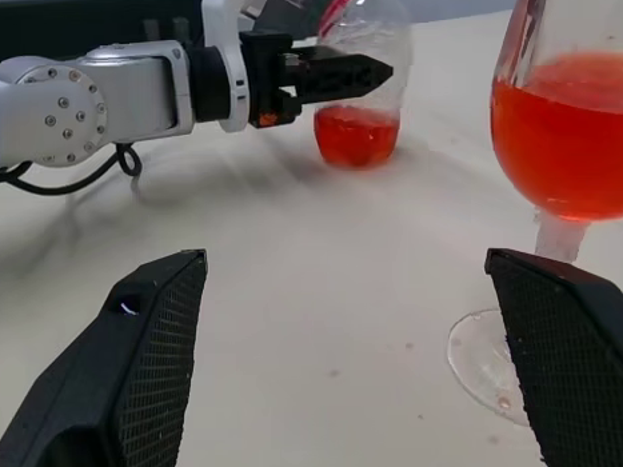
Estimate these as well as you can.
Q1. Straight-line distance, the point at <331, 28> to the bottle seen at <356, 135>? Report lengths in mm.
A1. 78 mm

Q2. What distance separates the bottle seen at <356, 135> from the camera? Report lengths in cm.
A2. 38.8 cm

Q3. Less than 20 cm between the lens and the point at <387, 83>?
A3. no

